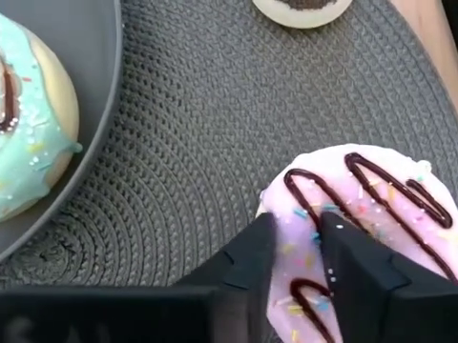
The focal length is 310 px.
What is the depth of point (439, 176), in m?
0.136
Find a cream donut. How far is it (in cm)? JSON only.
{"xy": [20, 104], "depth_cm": 9.7}
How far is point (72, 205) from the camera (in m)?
0.125
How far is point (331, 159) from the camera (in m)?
0.104
